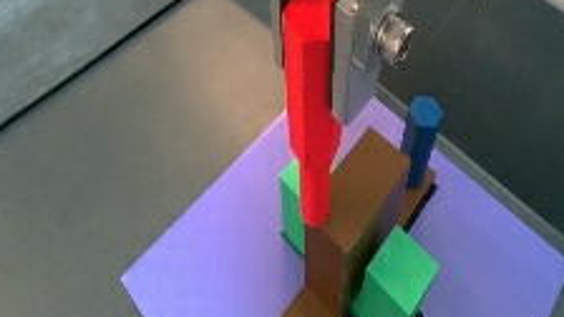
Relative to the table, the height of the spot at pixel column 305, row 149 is 17.6 cm.
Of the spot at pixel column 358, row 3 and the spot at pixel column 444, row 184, the spot at pixel column 444, row 184 is lower.
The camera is 31.4 cm above the table.
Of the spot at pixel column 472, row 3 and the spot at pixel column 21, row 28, the spot at pixel column 472, row 3 is higher.
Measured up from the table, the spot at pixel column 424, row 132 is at 11.4 cm.
